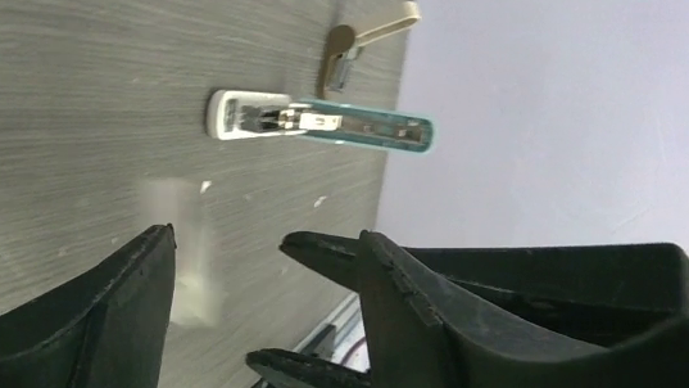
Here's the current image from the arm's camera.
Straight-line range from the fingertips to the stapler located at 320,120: ten inches.
